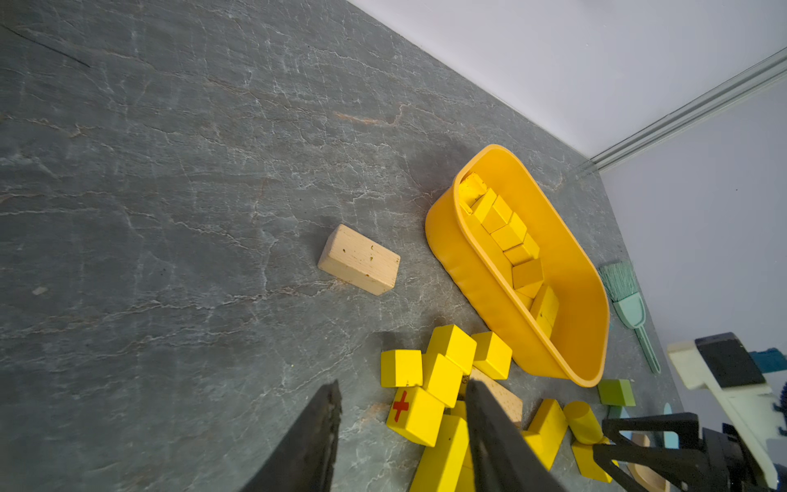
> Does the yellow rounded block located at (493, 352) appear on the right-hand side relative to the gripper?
yep
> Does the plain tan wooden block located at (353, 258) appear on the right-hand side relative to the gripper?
nope
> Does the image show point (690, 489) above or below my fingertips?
Point (690, 489) appears below the fingertips in the image.
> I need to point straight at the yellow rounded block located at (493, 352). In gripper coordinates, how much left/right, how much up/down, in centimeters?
In the gripper's own frame, pointing the fingers straight at the yellow rounded block located at (493, 352) calls for a shift of 9.1 cm to the right and 11.7 cm down.
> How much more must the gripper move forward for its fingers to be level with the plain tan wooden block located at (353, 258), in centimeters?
12.5 cm from the fingertips.
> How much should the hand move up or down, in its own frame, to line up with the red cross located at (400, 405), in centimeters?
The up/down offset of the red cross located at (400, 405) from the tool axis, in the end effector's frame, is 11.5 cm down.
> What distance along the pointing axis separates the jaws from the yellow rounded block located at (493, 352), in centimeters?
About 12.6 cm along the axis.
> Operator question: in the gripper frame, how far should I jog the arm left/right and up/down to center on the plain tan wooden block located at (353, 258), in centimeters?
It's 3.3 cm to the left and 2.0 cm down in the gripper's frame.
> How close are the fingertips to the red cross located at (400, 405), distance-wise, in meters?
Distance is 0.137 m.
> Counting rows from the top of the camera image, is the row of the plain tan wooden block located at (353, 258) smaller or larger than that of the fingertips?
The row number is smaller for the plain tan wooden block located at (353, 258).
